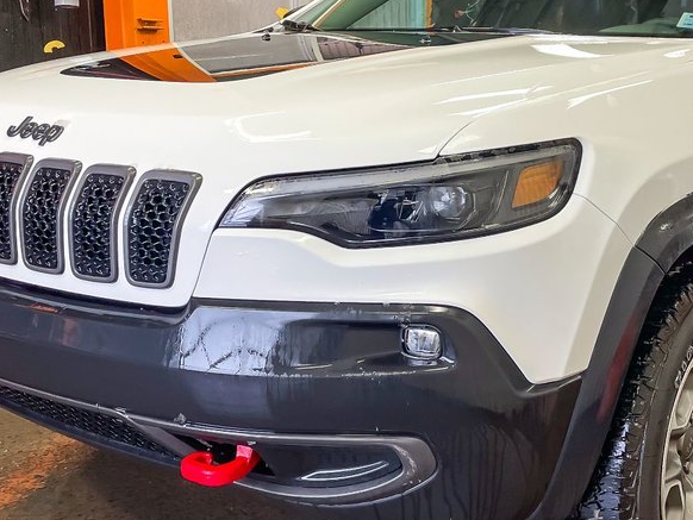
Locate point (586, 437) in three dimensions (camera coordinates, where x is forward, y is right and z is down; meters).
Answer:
(1.48, 0.37, 0.28)

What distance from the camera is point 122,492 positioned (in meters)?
2.60

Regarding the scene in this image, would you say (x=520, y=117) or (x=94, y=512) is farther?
(x=94, y=512)

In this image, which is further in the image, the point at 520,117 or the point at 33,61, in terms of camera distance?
the point at 33,61

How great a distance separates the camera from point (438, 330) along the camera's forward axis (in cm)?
133

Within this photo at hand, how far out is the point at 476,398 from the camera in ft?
4.42

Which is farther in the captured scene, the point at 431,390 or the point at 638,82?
the point at 638,82

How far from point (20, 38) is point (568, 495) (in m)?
3.40

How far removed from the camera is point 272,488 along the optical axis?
60.0 inches

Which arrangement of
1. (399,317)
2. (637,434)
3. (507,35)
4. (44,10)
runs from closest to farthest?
(399,317)
(637,434)
(507,35)
(44,10)

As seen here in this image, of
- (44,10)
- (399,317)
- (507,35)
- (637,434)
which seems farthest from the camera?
(44,10)

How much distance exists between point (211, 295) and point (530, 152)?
0.52m

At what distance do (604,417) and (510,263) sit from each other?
33 centimetres

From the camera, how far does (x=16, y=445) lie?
2975 mm

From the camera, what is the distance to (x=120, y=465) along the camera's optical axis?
276 centimetres

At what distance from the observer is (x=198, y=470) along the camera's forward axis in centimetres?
149

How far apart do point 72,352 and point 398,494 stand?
554 millimetres

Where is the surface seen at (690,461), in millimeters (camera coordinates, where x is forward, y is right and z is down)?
(1826, 669, 392)

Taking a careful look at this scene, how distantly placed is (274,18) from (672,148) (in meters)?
3.85

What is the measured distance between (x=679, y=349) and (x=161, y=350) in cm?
89

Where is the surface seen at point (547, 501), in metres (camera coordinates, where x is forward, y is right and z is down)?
(1.48, 0.31, 0.38)

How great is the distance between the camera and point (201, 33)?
188 inches

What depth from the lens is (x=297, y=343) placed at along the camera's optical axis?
1369mm
